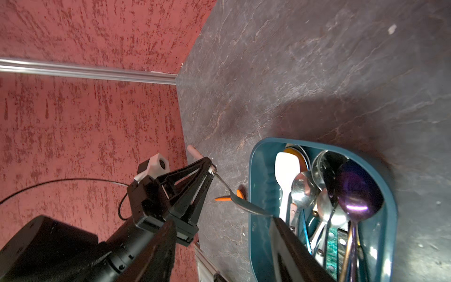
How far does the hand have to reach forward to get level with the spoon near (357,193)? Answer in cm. 5.5 centimetres
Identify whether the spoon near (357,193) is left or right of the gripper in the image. Right
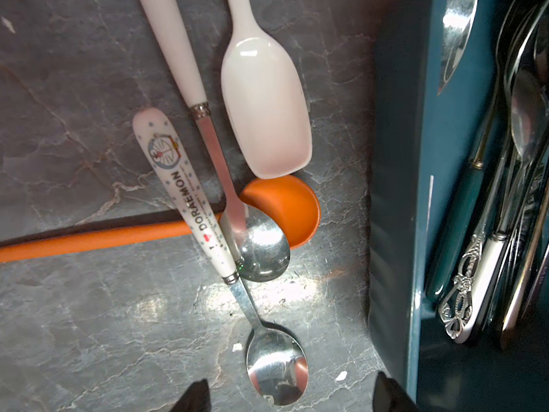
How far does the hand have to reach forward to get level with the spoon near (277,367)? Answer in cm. 6.4 centimetres
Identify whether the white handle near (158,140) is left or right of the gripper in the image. Left
